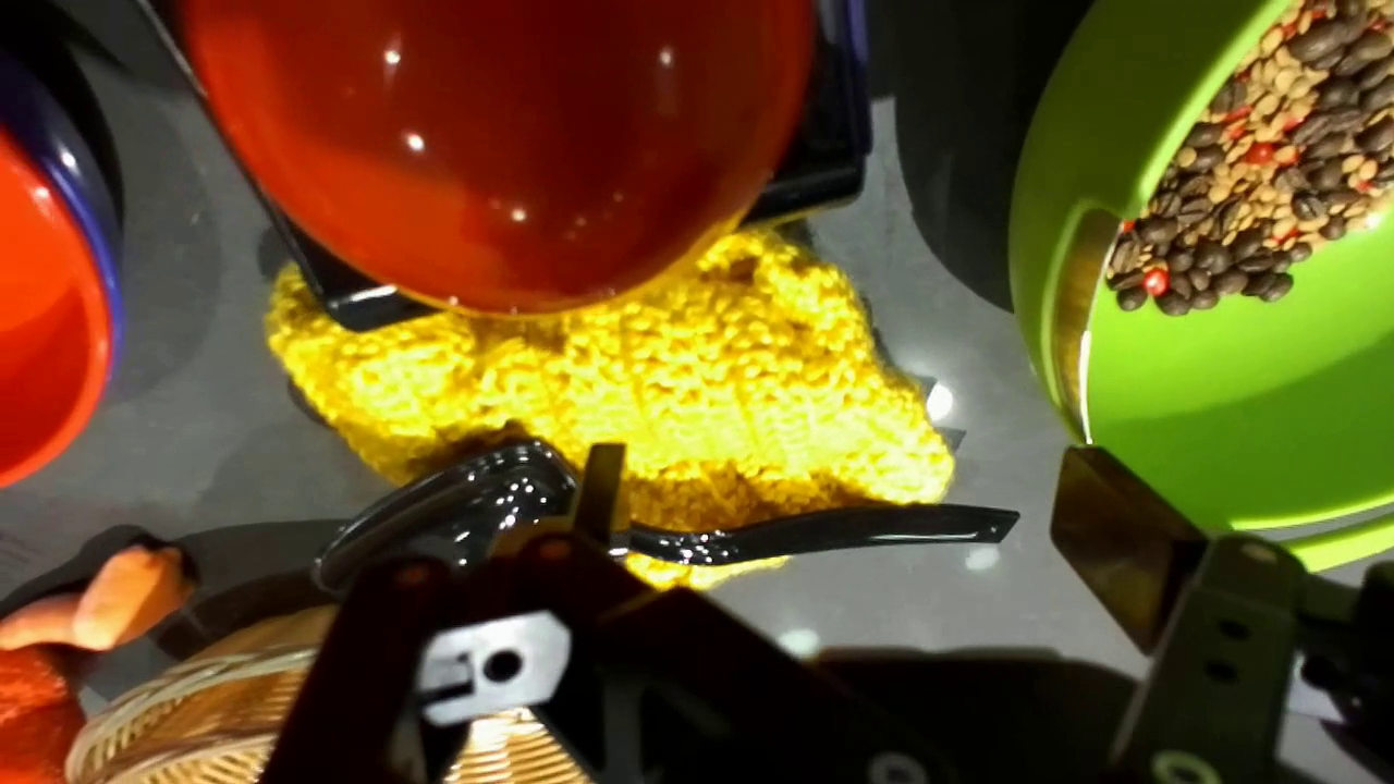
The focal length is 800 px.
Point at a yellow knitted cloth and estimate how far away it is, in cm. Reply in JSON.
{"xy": [655, 381], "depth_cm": 19.8}
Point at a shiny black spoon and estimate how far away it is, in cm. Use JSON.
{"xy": [829, 533], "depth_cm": 26.6}
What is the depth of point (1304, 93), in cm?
22.2
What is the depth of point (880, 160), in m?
0.231
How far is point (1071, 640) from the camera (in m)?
0.424
